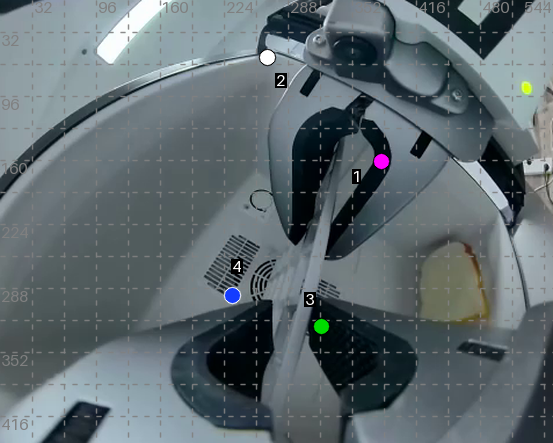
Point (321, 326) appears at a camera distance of 75 mm.
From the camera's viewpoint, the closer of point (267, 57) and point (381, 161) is point (381, 161).
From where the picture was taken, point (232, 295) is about 230 mm away.
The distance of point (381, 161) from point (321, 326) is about 101 mm.
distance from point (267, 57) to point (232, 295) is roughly 302 mm
